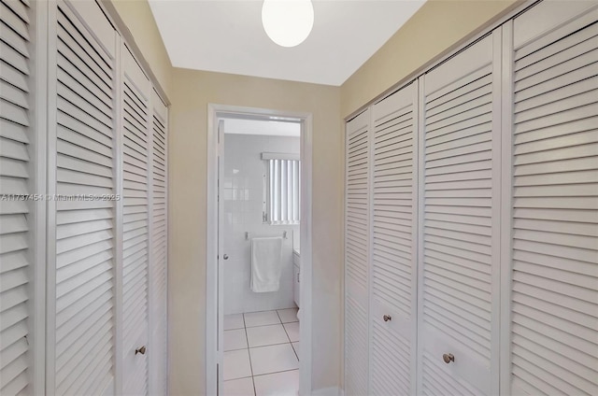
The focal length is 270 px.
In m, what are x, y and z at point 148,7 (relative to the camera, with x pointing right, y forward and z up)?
(-0.64, 1.13, 0.80)

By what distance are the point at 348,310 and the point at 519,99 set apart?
5.04 ft

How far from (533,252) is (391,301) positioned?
0.75m

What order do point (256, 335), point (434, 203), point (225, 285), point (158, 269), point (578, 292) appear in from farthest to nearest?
1. point (225, 285)
2. point (256, 335)
3. point (158, 269)
4. point (434, 203)
5. point (578, 292)

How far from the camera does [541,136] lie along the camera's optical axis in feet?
2.39

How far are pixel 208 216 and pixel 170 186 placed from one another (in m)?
0.30

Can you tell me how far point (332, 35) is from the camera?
137 centimetres

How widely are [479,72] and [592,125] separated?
1.26ft

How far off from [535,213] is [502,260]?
172 mm

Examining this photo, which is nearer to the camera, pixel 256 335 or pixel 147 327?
pixel 147 327

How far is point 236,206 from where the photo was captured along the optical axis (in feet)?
11.1

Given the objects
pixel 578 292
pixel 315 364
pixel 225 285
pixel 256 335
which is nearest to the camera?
pixel 578 292

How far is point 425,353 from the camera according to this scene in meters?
1.15

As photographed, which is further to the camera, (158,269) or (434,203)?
(158,269)

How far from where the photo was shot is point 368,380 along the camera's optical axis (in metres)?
1.57

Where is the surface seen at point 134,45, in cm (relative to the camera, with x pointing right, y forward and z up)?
(-62, 101, 57)

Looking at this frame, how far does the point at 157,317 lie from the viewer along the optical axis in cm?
143

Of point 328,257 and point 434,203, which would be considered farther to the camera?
point 328,257

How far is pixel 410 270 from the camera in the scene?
1238 millimetres

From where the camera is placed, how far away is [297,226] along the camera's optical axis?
356 centimetres

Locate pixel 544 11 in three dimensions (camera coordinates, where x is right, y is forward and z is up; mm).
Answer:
(654, 716, 497)

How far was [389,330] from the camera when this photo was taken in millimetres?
1393

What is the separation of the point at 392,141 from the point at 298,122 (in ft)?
2.61
